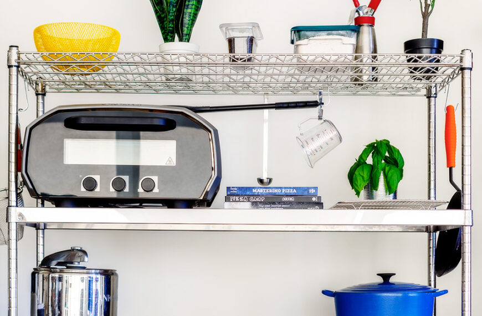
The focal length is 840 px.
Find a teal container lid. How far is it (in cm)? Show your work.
Location: (322, 29)
Endpoints: (291, 31), (359, 26)
Size in the image = √((359 - 291)² + (31 - 26)²) = 68 px
Real size ≈ 18.6 cm
Depth = focal length · real size / size in the image = 840 · 18.6 / 68 = 229.8 cm
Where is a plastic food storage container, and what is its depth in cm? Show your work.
Location: (324, 44)
Endpoints: (294, 46), (355, 41)
Size in the image = √((355 - 294)² + (46 - 41)²) = 61 px
Real size ≈ 16.8 cm
Depth = focal length · real size / size in the image = 840 · 16.8 / 61 = 231.3 cm
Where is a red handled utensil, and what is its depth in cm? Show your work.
Location: (455, 235)
Endpoints: (446, 273), (453, 107)
Size in the image = √((453 - 446)² + (273 - 107)²) = 166 px
Real size ≈ 45.5 cm
Depth = focal length · real size / size in the image = 840 · 45.5 / 166 = 230.2 cm
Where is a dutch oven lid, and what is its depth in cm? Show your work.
Location: (387, 286)
Endpoints: (336, 291), (436, 289)
Size in the image = √((436 - 336)² + (291 - 289)²) = 100 px
Real size ≈ 26.8 cm
Depth = focal length · real size / size in the image = 840 · 26.8 / 100 = 225.1 cm
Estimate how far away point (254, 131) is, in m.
2.645
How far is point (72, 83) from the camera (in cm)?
253.3
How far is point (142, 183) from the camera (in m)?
2.165
